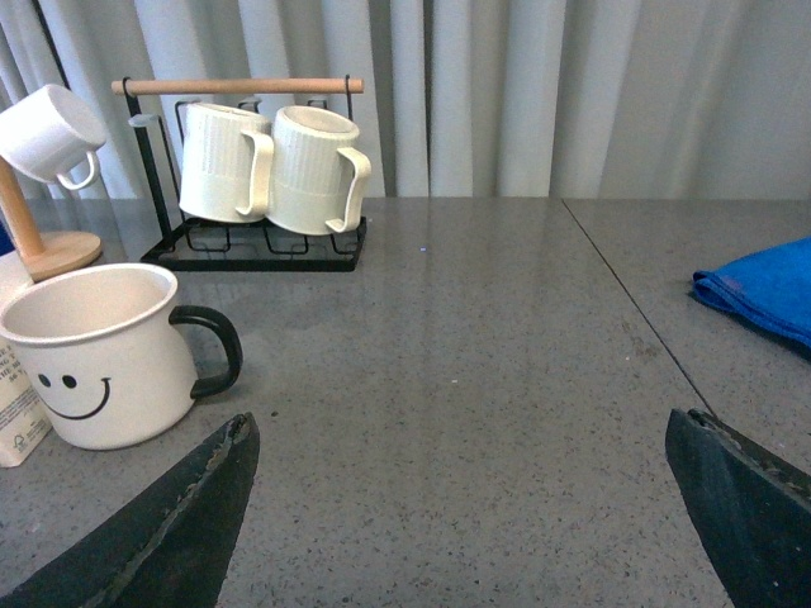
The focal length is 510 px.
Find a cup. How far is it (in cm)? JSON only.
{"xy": [107, 355], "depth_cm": 27.1}
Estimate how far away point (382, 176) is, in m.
0.74
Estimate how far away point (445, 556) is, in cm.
24.7
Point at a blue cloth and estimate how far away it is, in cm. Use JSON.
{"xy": [760, 295], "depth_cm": 42.2}
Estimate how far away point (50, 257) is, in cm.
53.6
